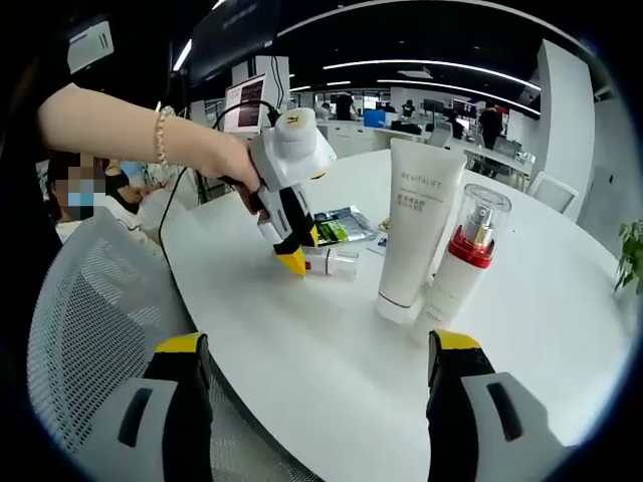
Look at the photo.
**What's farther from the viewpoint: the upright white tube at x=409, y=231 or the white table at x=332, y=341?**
Comparing the upright white tube at x=409, y=231 with the white table at x=332, y=341, the object at greater depth is the white table.

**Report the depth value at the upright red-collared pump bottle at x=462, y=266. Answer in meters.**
The camera sees the upright red-collared pump bottle at x=462, y=266 at a depth of 0.129 m.

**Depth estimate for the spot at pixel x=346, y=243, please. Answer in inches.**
In camera coordinates, the spot at pixel x=346, y=243 has a depth of 14.1 in.

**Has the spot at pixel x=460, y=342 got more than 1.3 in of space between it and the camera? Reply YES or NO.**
YES

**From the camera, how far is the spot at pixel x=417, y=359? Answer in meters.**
The spot at pixel x=417, y=359 lies at roughly 0.180 m from the camera.

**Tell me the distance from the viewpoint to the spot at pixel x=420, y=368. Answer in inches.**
The camera sees the spot at pixel x=420, y=368 at a depth of 6.8 in.

